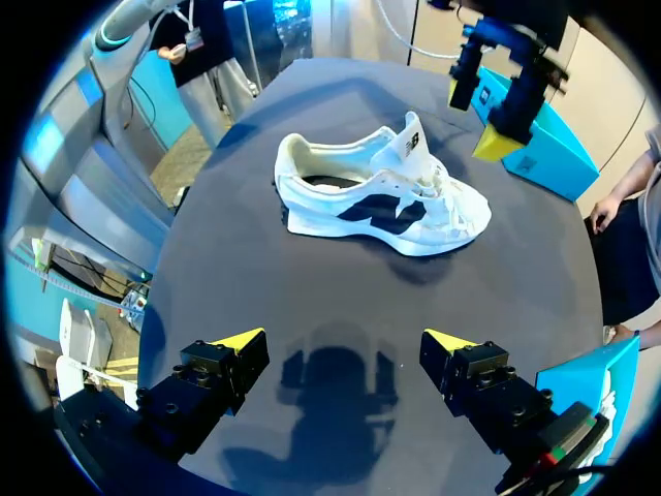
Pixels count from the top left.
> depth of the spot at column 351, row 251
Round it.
around 11 in
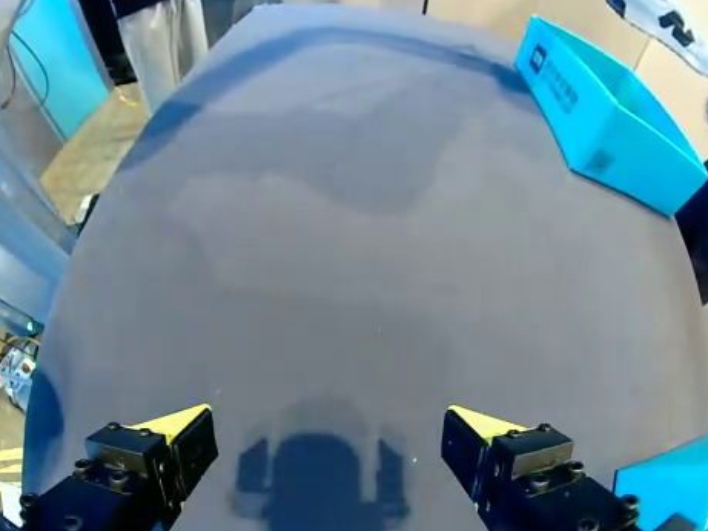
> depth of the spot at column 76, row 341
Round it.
around 9 in
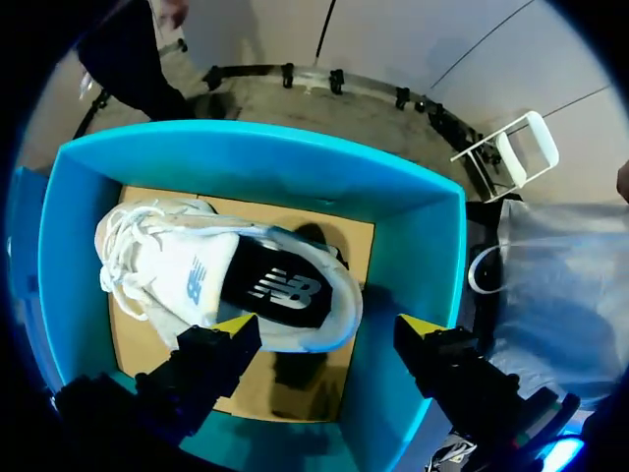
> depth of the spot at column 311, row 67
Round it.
around 39 in
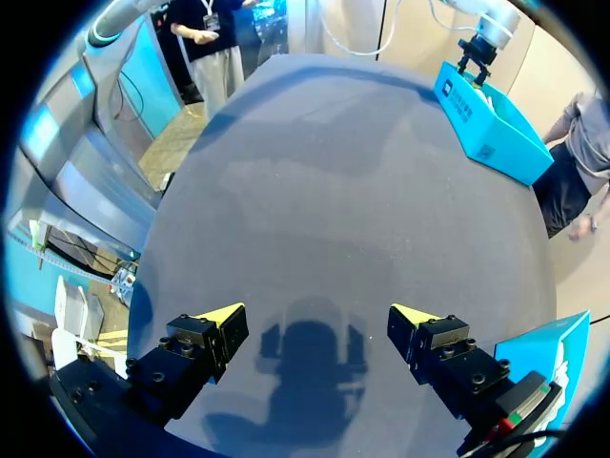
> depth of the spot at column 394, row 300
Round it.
around 10 in
